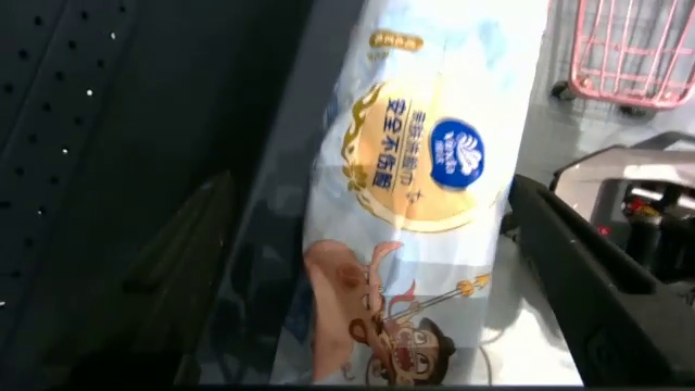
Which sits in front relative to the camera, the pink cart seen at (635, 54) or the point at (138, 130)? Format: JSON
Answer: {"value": "point at (138, 130)"}
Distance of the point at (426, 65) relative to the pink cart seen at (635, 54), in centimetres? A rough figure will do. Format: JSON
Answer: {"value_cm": 129}
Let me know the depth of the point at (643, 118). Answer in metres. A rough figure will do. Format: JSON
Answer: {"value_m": 1.03}
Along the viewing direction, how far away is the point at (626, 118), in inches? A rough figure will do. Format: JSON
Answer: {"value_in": 41}
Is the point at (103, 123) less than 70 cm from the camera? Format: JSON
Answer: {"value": true}
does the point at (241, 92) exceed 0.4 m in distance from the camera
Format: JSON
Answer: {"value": false}
